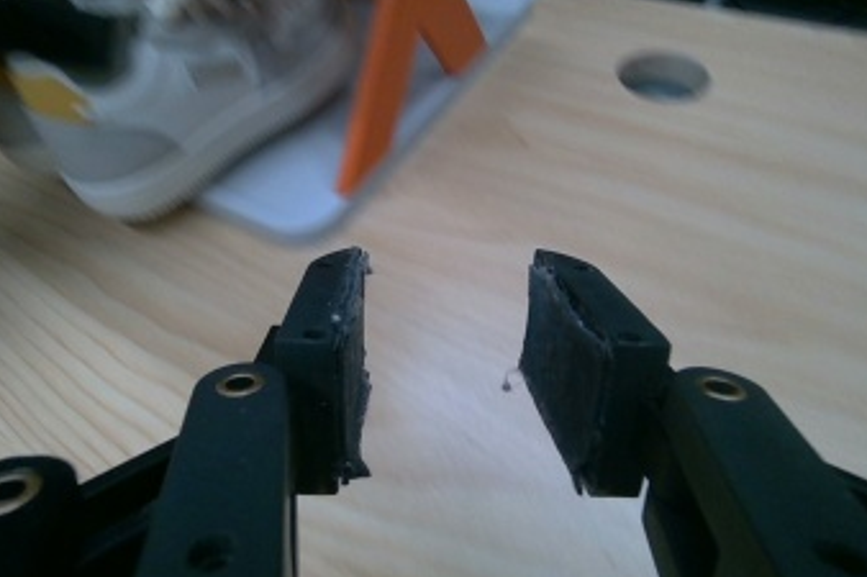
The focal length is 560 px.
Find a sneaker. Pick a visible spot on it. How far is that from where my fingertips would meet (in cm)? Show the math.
Where the fingertips would meet: at (445, 309), depth ~ 11.2 cm
Sneaker: at (242, 47), depth ~ 24.5 cm
Ahead = object depth - fingertip depth = 24.5 - 11.2 = 13.3 cm
Right of the fingertips ~ -7.9 cm
Down from the fingertips ~ -10.7 cm
Distance = sqrt(ahead**2 + right**2 + down**2) = sqrt(13.3**2 + (-7.9)**2 + (-10.7)**2) = 18.8 cm
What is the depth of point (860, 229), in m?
0.236
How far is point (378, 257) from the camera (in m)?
0.250
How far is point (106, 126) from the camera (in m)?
0.223
